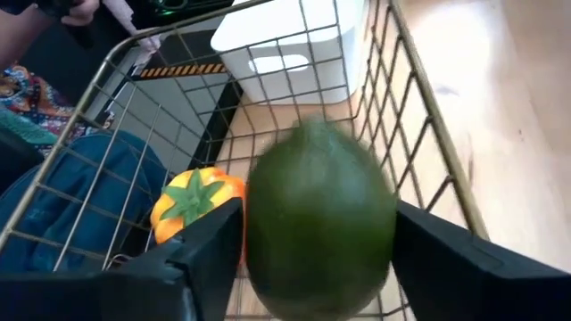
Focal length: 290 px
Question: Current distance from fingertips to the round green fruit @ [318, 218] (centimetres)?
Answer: 3.3

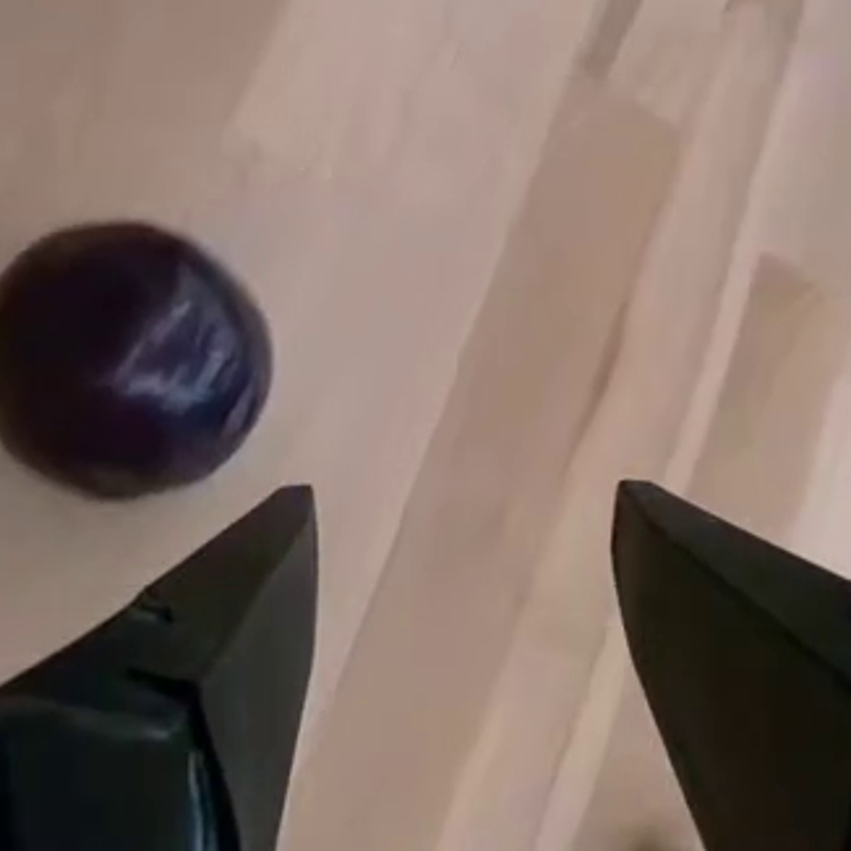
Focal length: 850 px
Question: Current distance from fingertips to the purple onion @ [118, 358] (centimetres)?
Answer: 10.2

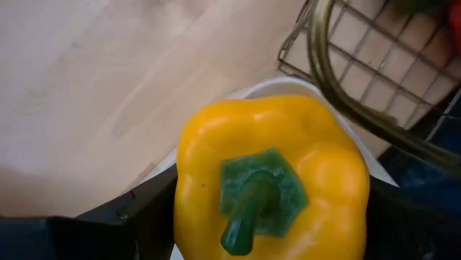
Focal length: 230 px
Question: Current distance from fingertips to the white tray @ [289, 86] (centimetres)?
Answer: 8.4

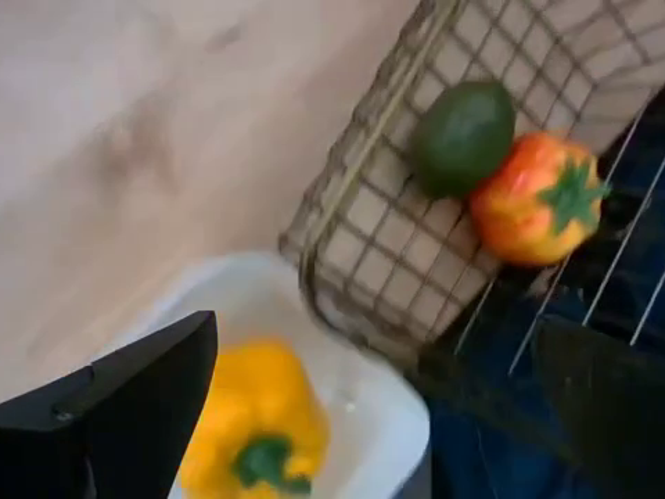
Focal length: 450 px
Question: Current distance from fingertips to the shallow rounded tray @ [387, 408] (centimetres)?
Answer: 21.8

